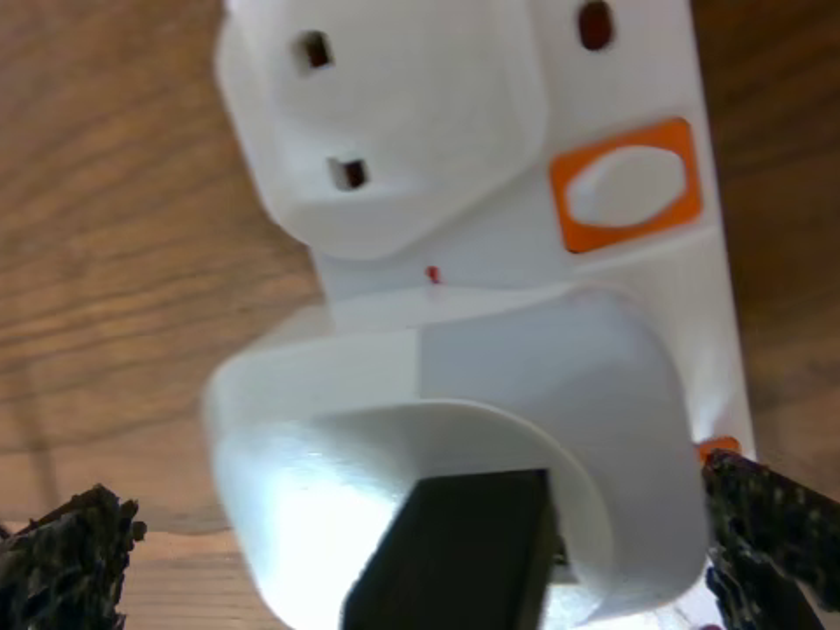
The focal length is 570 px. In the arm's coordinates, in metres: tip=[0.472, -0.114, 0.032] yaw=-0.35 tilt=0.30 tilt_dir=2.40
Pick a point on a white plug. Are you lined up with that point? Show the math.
White plug: pixel (385, 95)
Going straight down, the gripper lands at: (385, 520)
Error right in the image ≈ -0.003 m
Error up in the image ≈ 0.067 m
Image right, in the arm's axes = (cos(yaw), sin(yaw)) = (cos(-0.35), sin(-0.35)) = (0.939, -0.343)
Image up, in the arm's axes = (-sin(yaw), cos(yaw)) = (0.343, 0.939)
Move = error right * image right + error up * image up = -0.003 * (0.939, -0.343) + 0.067 * (0.343, 0.939) = (0.020, 0.064) m
Goal = tip + move = (0.472, -0.114) + (0.020, 0.064) = (0.492, -0.050) m
Distance to move = sqrt(0.020^2 + 0.064^2) = 0.067 m
Lined up (within 0.02 m)? 0.067 >= 0.02, so no
